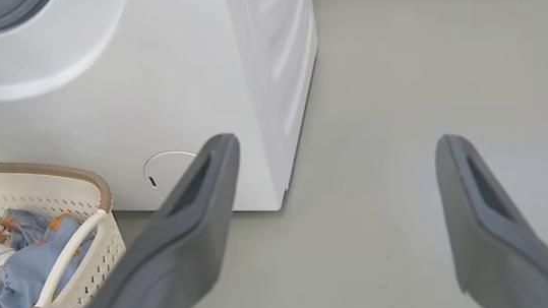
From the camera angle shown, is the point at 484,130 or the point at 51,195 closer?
the point at 51,195

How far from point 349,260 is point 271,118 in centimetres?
18.5

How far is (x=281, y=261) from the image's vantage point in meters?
0.62

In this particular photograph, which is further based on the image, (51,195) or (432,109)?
(432,109)

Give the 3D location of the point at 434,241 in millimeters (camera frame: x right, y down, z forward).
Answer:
(185, 100, 597)

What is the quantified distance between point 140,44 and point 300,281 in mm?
311

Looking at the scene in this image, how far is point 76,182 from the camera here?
60.0 cm

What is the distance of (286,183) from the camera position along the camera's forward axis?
663mm

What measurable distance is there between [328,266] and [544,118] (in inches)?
15.23

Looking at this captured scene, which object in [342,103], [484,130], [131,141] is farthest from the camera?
[342,103]

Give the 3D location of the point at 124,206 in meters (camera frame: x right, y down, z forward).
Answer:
(-0.191, 0.065, 0.687)

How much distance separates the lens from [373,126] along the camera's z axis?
765 mm

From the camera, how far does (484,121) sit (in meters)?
0.73

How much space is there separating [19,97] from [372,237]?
428 millimetres

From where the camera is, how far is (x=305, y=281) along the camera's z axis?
1.954 ft

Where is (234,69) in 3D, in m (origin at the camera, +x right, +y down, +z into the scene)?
(-0.040, -0.082, 0.494)

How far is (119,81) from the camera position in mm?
531

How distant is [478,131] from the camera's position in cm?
71.4

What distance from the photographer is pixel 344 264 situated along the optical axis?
23.59 inches

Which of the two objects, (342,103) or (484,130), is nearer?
(484,130)

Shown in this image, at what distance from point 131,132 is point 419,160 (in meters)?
0.38

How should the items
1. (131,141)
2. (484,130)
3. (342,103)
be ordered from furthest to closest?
(342,103)
(484,130)
(131,141)

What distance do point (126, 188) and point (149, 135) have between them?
0.10m
